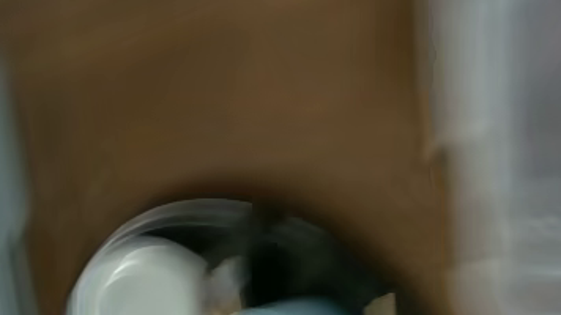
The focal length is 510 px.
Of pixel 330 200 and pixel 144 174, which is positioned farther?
pixel 144 174

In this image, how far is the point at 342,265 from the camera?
33.1cm

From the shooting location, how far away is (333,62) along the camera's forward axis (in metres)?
0.328

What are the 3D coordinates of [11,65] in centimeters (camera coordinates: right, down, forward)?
(-25.4, -8.8, 46.0)

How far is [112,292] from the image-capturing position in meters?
0.418

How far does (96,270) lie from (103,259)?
0.050ft

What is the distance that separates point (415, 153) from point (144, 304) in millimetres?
246

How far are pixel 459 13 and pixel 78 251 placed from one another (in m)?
0.358

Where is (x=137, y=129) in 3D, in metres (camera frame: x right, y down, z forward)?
(-0.115, -0.022, 0.401)

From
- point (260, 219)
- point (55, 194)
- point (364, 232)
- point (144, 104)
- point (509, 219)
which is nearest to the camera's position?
point (509, 219)

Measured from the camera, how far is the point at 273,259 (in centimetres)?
35.4

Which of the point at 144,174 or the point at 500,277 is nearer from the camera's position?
the point at 500,277

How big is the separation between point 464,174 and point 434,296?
76 mm

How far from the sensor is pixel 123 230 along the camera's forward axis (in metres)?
0.401

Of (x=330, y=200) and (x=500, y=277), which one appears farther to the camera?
(x=330, y=200)

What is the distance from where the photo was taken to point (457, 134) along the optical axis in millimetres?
301

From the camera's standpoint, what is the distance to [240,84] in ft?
1.172

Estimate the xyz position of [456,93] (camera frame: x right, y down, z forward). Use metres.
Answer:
(0.097, -0.035, 0.300)

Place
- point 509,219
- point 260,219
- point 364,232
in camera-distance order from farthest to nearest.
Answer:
1. point 260,219
2. point 364,232
3. point 509,219

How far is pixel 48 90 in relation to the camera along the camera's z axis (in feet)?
1.449

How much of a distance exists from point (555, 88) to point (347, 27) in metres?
0.117

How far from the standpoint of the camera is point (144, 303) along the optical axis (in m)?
0.408

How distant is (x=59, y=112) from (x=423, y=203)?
1.034 feet
